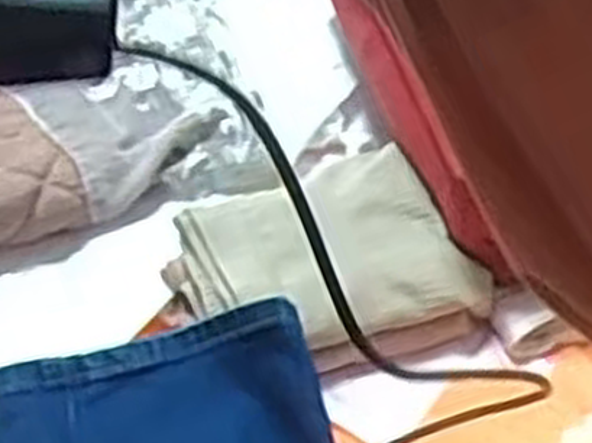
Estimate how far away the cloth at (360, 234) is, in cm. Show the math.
Edges: (169, 285), (447, 231)
Actual span ≈ 16.6 cm
Span in pixels = √((447 − 169)² + (285 − 231)²) = 283 px
Focal length ≈ 1160 px
Distance = focal length × actual span ÷ span in pixels = 1160 × 16.6 ÷ 283 = 68.0 cm
